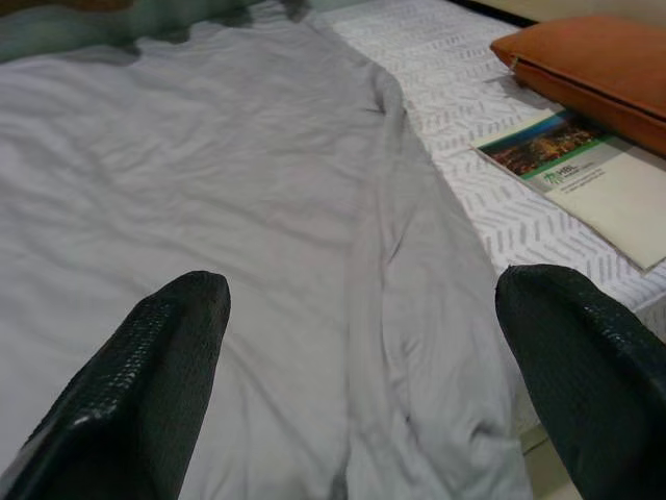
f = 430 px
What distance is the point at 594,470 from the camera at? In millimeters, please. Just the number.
68
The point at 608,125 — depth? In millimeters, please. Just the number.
591
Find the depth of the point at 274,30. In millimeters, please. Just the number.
873
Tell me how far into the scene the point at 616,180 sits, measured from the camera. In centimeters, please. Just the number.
53.5
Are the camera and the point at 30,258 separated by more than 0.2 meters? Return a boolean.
true
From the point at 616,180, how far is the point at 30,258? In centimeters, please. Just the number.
69.7
